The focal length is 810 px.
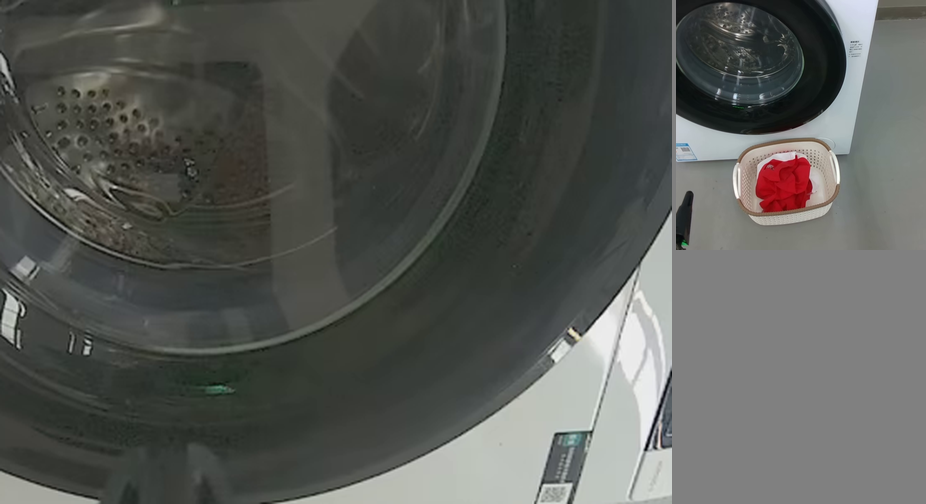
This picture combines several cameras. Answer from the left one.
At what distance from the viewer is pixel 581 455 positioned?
0.511m

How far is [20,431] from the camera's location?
1.483ft

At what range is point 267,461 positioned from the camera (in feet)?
1.583

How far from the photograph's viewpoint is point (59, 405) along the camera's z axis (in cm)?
46.9
